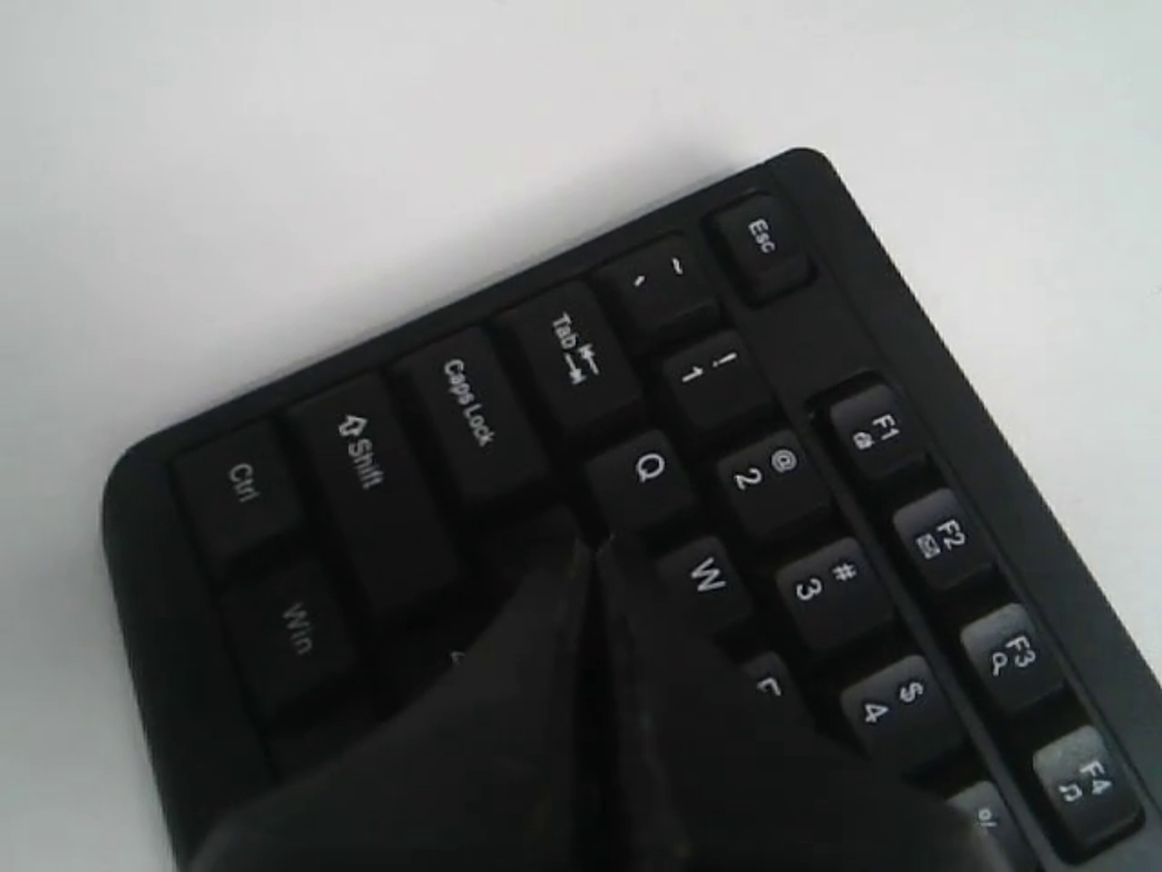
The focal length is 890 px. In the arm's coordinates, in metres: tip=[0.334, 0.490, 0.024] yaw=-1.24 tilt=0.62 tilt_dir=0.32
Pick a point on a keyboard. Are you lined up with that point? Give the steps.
Keyboard: pixel (719, 386)
Going straight down, the gripper lands at: (584, 650)
Gap right in the image ~ 0.021 m
Gap up in the image ~ 0.042 m
Image right, in the arm's axes = (cos(yaw), sin(yaw)) = (cos(-1.24), sin(-1.24)) = (0.325, -0.946)
Image up, in the arm's axes = (-sin(yaw), cos(yaw)) = (0.946, 0.325)
Move = gap right * image right + gap up * image up = 0.021 * (0.325, -0.946) + 0.042 * (0.946, 0.325) = (0.047, -0.006) m
Target = tip + move = (0.334, 0.490) + (0.047, -0.006) = (0.381, 0.484) m
Distance to move = sqrt(0.047**2 + (-0.006)**2) = 0.047 m
Lined up (within 0.02 m)? 0.047 >= 0.02, so no
